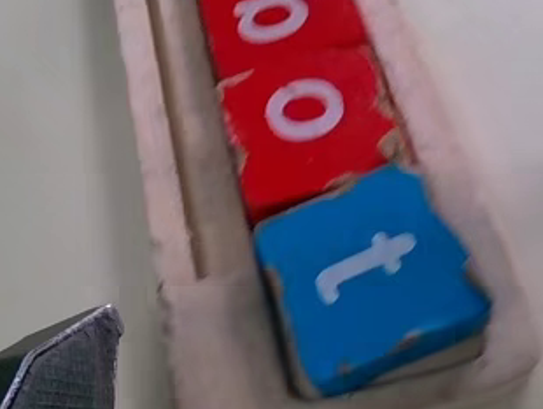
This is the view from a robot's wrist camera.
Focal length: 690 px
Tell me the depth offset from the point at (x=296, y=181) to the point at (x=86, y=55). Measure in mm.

37

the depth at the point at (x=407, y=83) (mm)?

139

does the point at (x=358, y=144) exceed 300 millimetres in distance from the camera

No.

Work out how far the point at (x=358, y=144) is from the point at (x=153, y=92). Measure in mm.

43

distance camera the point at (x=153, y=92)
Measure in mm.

141

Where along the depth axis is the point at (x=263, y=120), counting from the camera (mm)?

132

